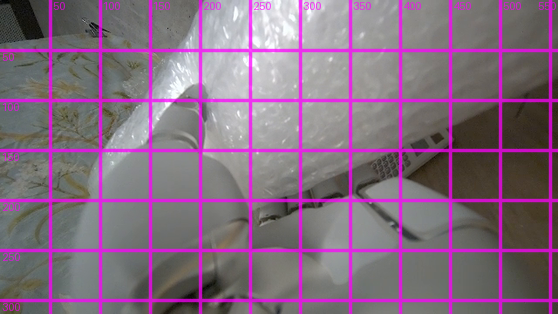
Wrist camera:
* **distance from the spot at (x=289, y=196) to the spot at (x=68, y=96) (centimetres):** 63.1
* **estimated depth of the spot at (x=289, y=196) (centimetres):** 10.9
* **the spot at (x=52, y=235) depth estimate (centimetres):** 29.5
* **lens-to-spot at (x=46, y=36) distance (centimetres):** 109.6
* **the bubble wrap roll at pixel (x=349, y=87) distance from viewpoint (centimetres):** 7.7
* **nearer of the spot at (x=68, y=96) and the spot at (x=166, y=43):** spot at (x=68, y=96)
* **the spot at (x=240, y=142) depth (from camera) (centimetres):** 10.0
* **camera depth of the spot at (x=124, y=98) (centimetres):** 54.6
